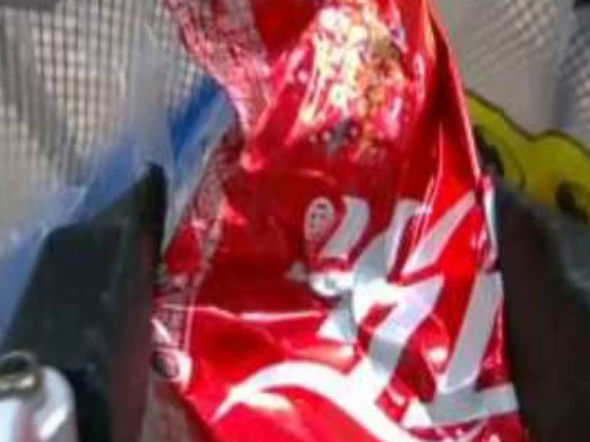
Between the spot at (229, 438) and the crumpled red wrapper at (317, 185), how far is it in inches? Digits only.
1.2

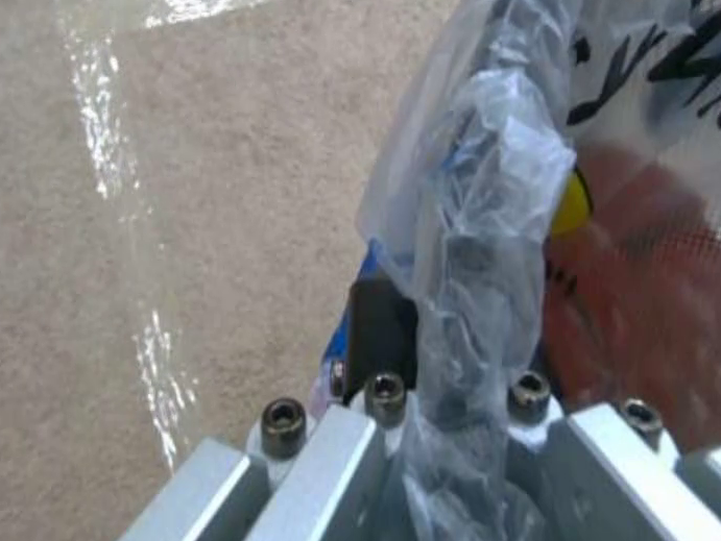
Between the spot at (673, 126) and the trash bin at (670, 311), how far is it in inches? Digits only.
2.5

